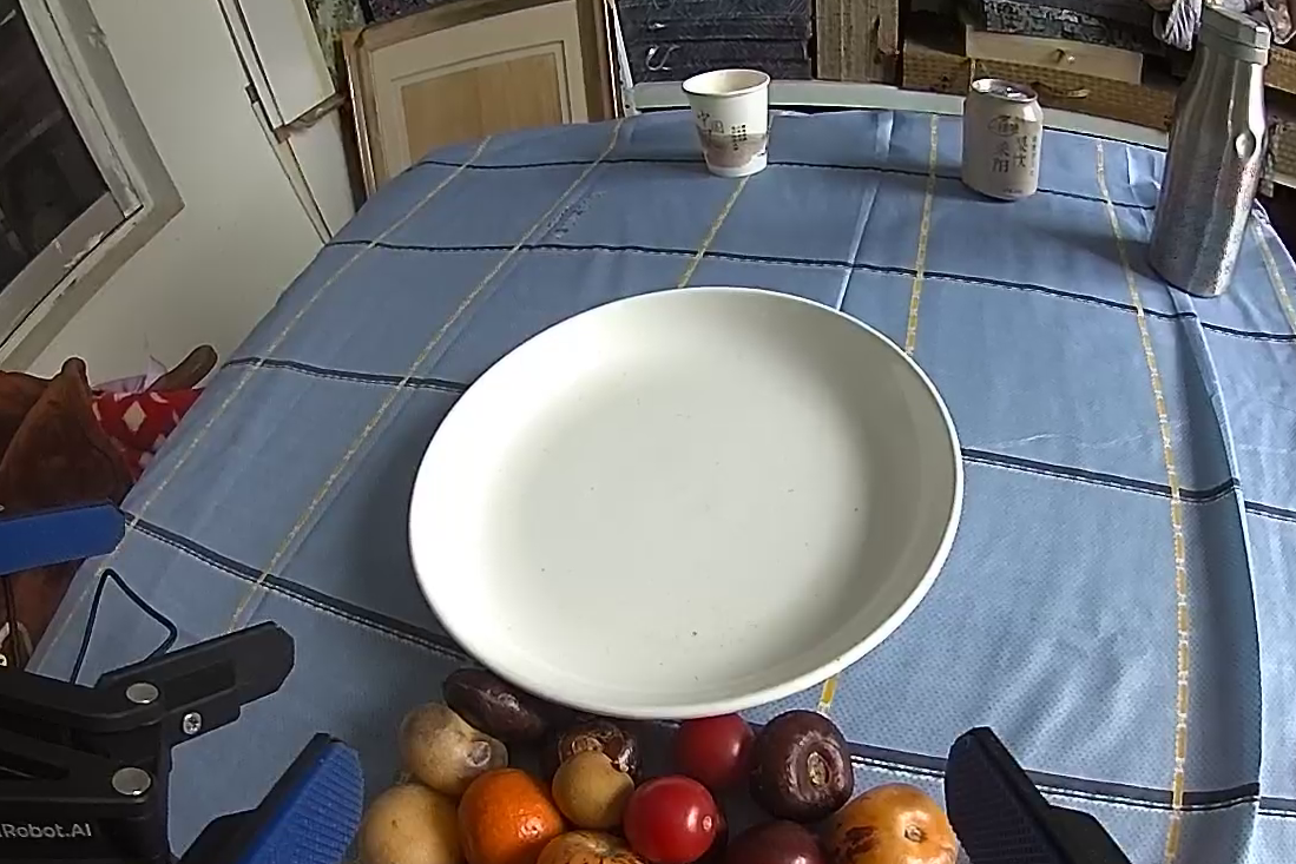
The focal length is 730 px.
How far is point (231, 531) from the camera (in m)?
0.411
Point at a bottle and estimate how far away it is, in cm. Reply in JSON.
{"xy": [1214, 163], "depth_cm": 33.0}
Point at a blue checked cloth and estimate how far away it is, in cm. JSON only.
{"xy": [1186, 578], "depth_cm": 28.1}
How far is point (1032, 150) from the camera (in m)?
0.457
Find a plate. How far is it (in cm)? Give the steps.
Position in the image: (696, 499)
Opposite edges: (410, 546), (959, 460)
Apparent size = √((959 - 410)² + (546 - 460)²) = 556 px
Real size ≈ 25.5 cm
Distance from the camera = focal length × real size / apparent size = 730 × 25.5 / 556 = 33.5 cm
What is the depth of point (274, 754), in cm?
31.0
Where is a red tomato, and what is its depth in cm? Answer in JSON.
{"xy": [669, 823], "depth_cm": 22.0}
